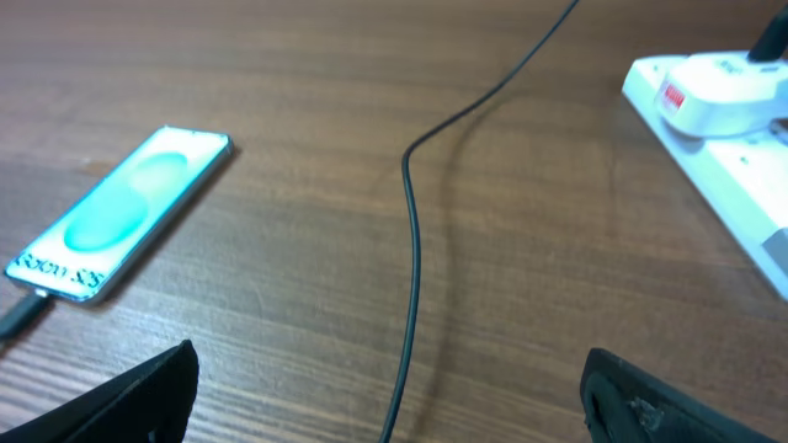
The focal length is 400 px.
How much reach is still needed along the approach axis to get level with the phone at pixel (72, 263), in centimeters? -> 12.0 centimeters
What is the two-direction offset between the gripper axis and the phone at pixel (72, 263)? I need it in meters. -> Left by 0.181 meters, down by 0.044 meters
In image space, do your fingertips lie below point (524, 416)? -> No
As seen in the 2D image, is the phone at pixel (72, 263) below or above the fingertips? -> Above
